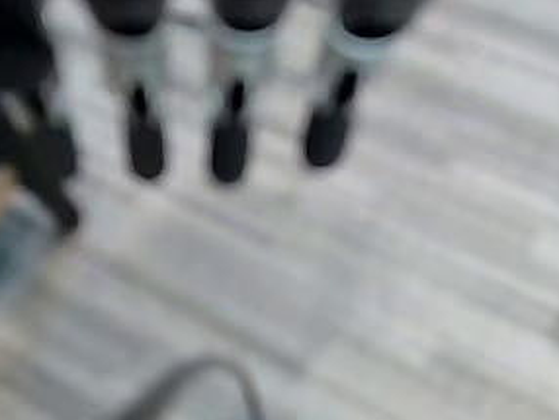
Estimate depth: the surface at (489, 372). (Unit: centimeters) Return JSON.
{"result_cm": 59.5}
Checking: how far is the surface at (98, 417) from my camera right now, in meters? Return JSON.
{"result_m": 0.554}
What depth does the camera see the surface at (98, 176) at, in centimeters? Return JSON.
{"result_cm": 66.6}
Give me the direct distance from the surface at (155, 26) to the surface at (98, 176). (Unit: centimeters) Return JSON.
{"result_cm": 50.8}
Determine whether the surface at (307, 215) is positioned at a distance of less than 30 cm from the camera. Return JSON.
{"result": false}
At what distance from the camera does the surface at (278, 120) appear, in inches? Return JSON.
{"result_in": 27.7}
